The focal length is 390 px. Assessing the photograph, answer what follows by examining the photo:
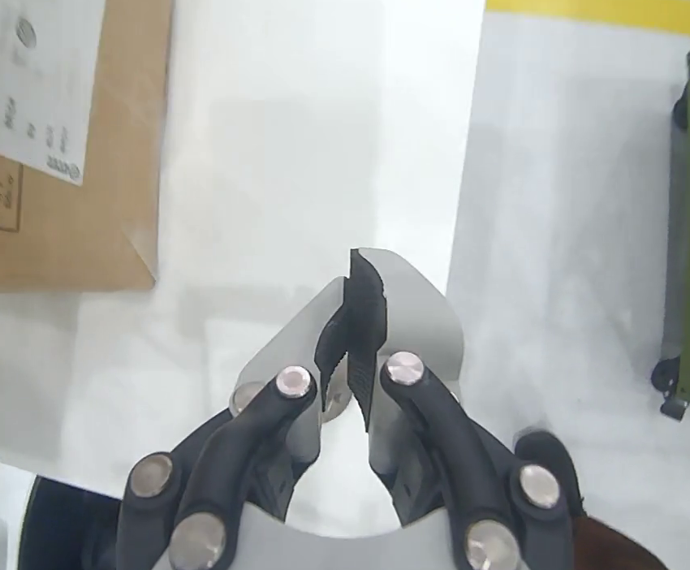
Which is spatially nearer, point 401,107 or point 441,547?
point 441,547

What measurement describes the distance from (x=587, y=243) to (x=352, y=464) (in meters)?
0.760

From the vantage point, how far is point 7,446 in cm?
28.9

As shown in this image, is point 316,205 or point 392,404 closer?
point 392,404

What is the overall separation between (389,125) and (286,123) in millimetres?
71

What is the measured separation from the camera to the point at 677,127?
0.758 meters

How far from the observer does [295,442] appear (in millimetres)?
82

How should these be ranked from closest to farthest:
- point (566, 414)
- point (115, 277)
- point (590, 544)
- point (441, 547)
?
point (441, 547)
point (115, 277)
point (590, 544)
point (566, 414)

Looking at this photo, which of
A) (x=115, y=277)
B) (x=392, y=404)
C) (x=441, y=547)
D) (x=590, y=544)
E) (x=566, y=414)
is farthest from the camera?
(x=566, y=414)

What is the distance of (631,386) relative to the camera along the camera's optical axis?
2.475ft

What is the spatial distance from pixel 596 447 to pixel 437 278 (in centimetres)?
75.7

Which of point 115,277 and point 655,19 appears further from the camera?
point 655,19

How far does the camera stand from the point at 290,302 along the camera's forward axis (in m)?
0.259

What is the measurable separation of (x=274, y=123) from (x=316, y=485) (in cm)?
24.3

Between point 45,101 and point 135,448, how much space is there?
22.4 cm

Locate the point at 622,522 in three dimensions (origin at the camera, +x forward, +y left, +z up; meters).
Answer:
(0.742, -0.568, -0.490)

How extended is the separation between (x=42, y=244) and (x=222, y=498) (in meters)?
0.184

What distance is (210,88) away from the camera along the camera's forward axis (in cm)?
27.4

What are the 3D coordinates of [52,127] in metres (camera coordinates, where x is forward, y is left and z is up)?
(0.184, 0.142, 0.076)

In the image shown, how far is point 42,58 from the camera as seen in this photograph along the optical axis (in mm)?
173

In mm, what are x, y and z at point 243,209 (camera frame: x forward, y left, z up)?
(266, 70, 51)

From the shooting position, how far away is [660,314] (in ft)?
2.485

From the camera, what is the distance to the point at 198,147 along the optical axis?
0.894 feet
